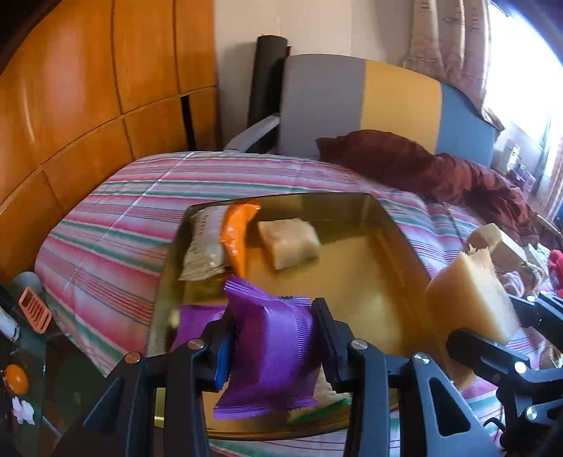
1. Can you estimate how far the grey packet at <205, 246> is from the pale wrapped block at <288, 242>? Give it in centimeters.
~9.5 centimeters
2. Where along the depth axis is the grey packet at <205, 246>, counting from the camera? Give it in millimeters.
~226 millimeters
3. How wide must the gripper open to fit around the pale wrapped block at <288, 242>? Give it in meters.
~0.070 meters
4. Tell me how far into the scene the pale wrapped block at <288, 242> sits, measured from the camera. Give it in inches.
~10.0 inches
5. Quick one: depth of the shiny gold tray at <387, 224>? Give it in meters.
~0.266 meters
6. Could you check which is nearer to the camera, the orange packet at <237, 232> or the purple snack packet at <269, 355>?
the purple snack packet
